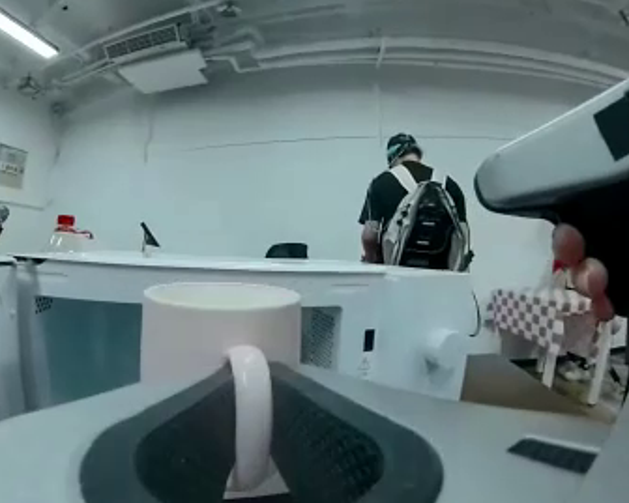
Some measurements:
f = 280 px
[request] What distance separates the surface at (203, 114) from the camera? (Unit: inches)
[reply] Roughly 107.7 inches
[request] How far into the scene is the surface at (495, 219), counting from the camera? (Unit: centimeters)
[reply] Roughly 262.7 centimeters
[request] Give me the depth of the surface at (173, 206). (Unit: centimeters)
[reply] Roughly 273.2 centimeters
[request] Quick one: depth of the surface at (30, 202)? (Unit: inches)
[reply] Roughly 98.5 inches
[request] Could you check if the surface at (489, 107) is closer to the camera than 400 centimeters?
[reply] Yes
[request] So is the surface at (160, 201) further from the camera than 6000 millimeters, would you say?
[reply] No
